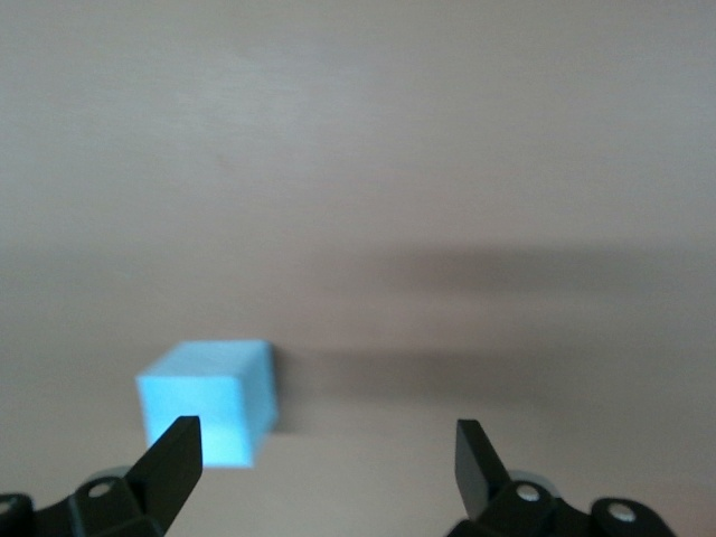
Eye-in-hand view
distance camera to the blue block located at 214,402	10 inches
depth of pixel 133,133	11 inches
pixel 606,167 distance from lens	10 inches
